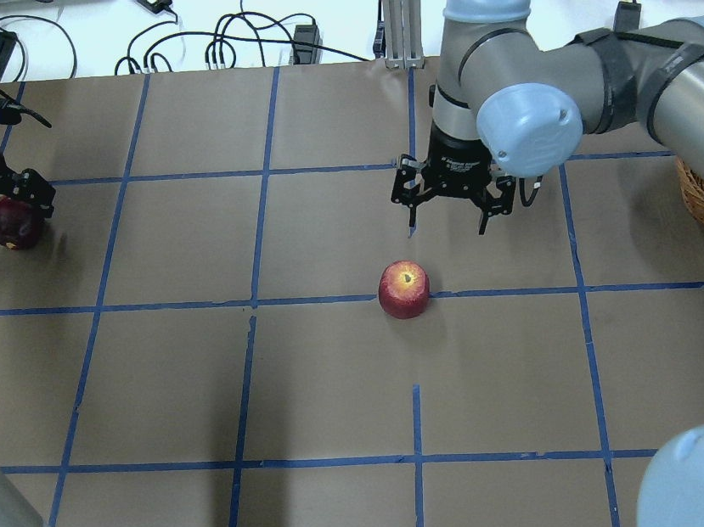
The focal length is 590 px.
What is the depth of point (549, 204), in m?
0.940
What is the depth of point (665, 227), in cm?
90.8
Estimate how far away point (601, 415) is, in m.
0.797
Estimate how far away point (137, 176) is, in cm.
100.0
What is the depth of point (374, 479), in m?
0.775
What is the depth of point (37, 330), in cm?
89.9
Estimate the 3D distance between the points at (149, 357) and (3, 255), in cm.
32.3
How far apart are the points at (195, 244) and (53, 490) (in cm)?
40.1
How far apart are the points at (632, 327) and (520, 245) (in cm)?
20.1
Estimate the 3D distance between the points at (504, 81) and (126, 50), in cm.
102.1
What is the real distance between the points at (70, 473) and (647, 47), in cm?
84.3
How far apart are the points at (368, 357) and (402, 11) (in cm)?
56.1
